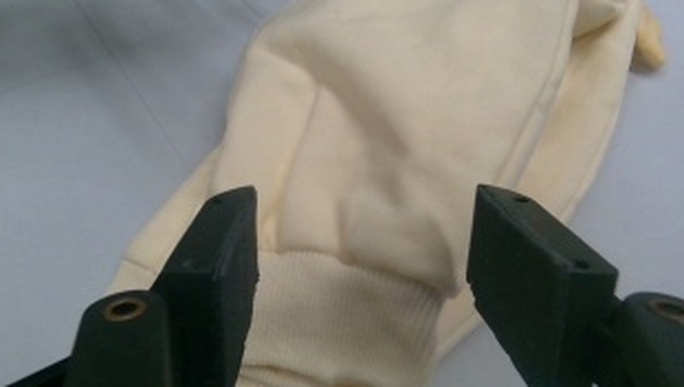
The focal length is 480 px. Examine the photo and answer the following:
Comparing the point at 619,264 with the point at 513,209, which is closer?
the point at 513,209

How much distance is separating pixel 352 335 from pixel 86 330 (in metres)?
0.090

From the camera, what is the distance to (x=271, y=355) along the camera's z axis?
14.0cm

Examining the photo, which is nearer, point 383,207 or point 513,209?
point 513,209

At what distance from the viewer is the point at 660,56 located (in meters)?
0.274

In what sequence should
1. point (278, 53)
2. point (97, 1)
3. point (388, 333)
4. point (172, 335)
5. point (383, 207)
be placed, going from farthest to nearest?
point (97, 1) → point (278, 53) → point (383, 207) → point (388, 333) → point (172, 335)

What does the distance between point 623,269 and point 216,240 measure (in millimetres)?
177

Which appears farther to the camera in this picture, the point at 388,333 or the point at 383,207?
the point at 383,207

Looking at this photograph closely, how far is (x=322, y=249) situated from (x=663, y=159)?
178mm

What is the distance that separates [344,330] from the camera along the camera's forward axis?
14.0cm

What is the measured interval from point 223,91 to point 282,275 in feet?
0.450

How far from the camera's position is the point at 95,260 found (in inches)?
7.50

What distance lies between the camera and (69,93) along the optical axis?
10.03 inches

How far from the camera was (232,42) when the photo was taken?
0.939ft

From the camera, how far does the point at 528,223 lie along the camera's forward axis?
8.4 centimetres

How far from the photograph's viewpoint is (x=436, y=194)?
155 mm

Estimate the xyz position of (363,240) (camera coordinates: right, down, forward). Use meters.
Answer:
(0.007, 0.015, 0.154)

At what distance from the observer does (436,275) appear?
0.138 m

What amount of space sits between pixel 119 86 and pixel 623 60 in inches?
10.43

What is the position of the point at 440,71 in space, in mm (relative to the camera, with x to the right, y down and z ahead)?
(37, -46, 183)

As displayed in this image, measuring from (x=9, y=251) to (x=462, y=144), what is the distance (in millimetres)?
186

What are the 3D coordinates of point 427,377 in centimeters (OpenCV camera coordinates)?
(2.3, 5.1, 13.3)

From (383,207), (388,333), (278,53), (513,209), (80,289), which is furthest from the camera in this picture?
(278,53)
